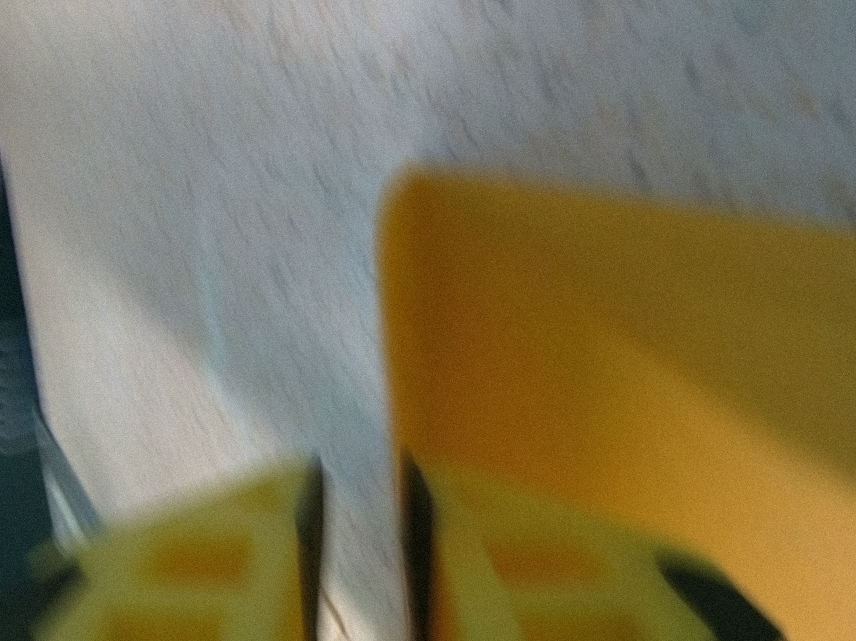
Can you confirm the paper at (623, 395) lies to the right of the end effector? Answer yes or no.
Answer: yes
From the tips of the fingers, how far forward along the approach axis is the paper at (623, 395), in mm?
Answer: 22 millimetres
